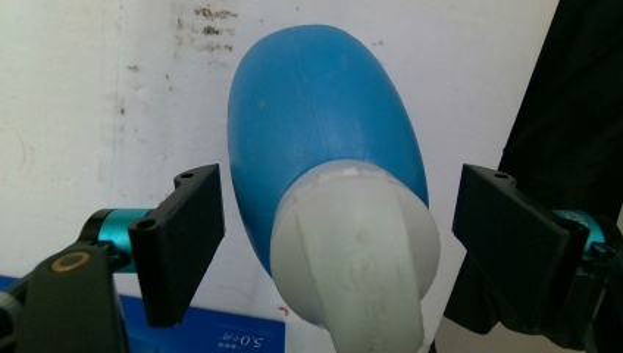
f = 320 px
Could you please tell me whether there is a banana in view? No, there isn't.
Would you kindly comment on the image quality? The image is a little soft and grainy, but the main things in it are easy to make out.
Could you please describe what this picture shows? A blue bottle with a whitish pump-style top sits between two black gripper jaws, above a pale, slightly marked surface.
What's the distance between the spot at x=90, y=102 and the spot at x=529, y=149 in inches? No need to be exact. About 14 inches
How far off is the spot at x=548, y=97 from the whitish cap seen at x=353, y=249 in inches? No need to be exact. About 13 inches
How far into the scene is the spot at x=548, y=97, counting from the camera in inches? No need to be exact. About 11 inches
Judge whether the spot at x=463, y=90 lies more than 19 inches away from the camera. Nope
